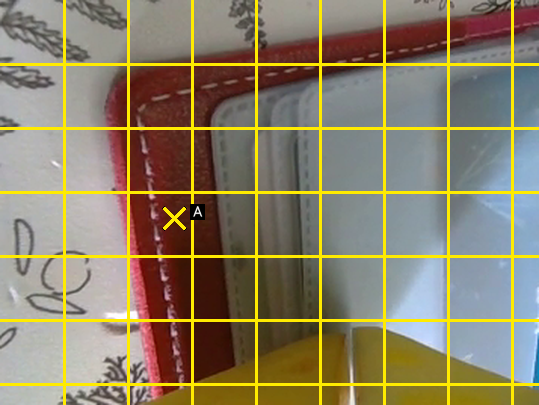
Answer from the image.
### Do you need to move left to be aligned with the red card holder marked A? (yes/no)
yes

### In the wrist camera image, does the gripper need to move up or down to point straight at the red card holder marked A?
up

